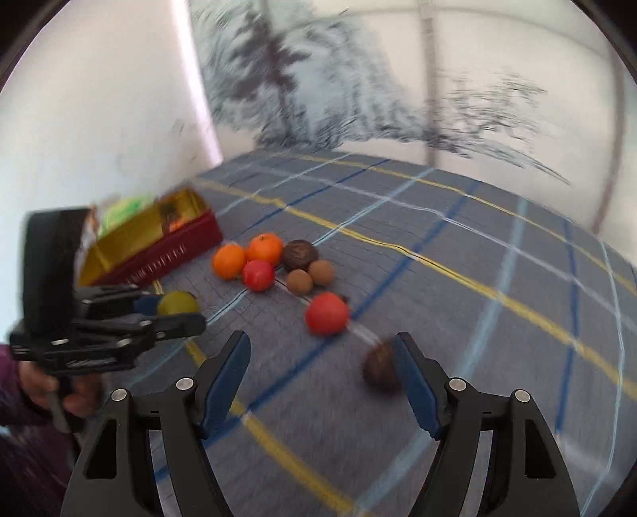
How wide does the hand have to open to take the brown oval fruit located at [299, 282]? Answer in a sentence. To fit around the brown oval fruit located at [299, 282], the fingers should spread 0.025 meters.
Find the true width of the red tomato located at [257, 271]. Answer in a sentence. Width-wise, the red tomato located at [257, 271] comes in at 0.031 meters.
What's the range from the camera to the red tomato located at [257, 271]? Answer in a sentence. In camera coordinates, the red tomato located at [257, 271] has a depth of 0.226 meters.
